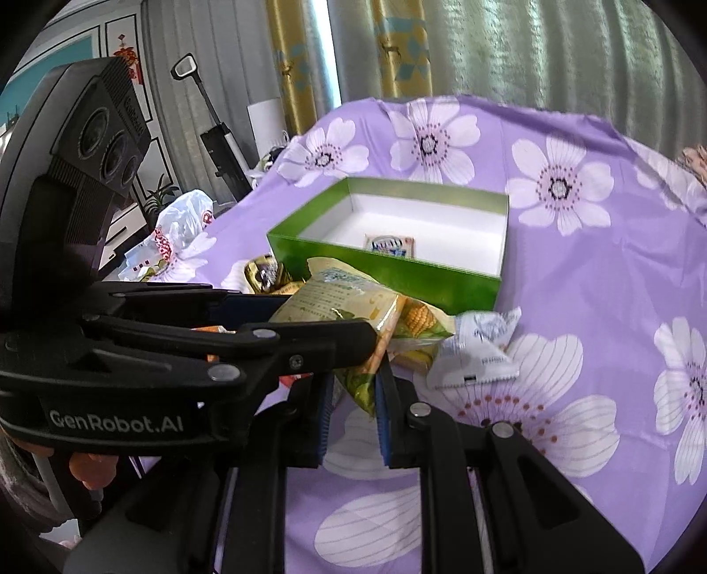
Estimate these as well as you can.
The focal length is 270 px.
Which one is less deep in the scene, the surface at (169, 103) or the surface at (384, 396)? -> the surface at (384, 396)
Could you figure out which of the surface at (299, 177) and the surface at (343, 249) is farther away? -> the surface at (299, 177)
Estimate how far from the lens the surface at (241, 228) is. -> 49.3 cm
